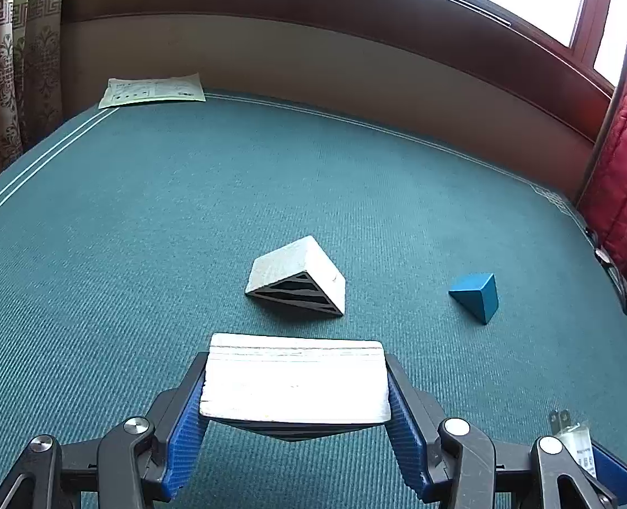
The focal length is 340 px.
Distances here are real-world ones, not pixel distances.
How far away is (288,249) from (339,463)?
117 mm

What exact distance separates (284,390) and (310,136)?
1.093ft

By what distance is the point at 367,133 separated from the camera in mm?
425

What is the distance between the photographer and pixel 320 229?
0.822 ft

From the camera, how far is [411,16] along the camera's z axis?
411 millimetres

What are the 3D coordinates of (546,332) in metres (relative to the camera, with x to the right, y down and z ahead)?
(0.192, 0.061, 0.224)

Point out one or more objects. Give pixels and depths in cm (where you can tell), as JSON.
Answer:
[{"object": "adapter", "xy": [575, 440]}, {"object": "paper sheet", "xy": [154, 91], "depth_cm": 39.1}, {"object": "white triangular block", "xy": [294, 385], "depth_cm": 9.5}, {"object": "blue triangular block", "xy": [476, 296], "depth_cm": 21.5}]

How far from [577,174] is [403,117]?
1.200ft

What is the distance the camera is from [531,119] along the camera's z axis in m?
0.48

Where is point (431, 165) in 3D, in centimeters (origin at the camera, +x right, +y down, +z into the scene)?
(14.9, -11.3, 40.1)

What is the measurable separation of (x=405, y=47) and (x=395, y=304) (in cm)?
43.2

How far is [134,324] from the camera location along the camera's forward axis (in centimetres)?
15.7

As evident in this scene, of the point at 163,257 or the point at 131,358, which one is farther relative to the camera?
the point at 163,257

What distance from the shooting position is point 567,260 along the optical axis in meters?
0.33

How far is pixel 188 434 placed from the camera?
0.08 meters

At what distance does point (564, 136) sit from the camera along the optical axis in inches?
19.19

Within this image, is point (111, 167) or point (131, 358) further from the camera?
point (111, 167)

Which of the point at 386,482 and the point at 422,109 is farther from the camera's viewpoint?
the point at 422,109
